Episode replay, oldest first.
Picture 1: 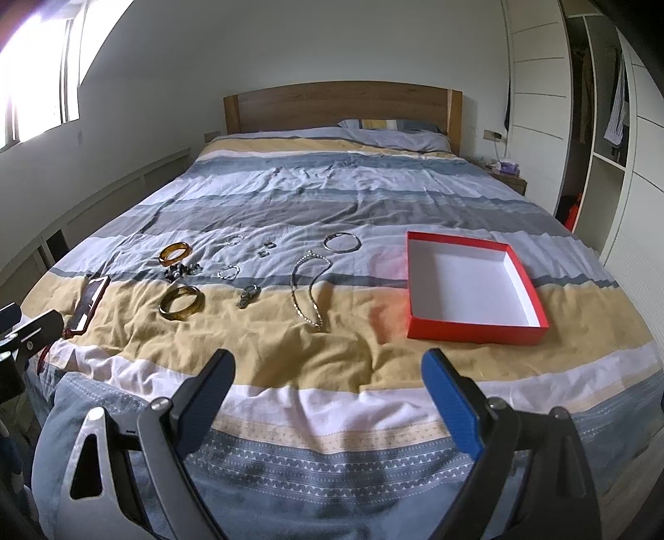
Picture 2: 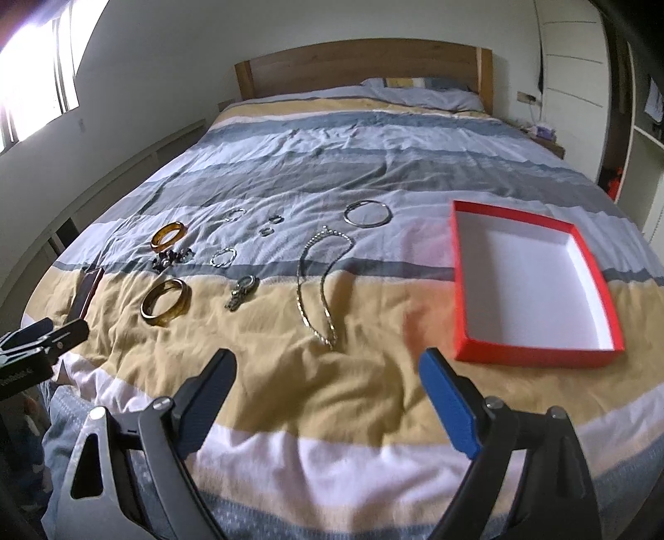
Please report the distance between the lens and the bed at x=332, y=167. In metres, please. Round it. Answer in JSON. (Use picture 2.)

{"value_m": 0.51}

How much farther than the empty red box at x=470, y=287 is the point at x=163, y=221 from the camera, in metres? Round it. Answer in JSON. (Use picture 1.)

{"value_m": 0.26}

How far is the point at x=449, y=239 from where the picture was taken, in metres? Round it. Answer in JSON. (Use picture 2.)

{"value_m": 0.30}

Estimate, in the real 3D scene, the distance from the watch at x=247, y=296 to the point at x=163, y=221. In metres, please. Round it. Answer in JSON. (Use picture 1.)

{"value_m": 0.49}

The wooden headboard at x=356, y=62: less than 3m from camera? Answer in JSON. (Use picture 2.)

{"value": true}

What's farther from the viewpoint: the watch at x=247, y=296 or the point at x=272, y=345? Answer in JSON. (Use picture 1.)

{"value": "watch at x=247, y=296"}

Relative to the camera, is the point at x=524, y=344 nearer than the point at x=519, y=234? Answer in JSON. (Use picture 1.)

{"value": true}

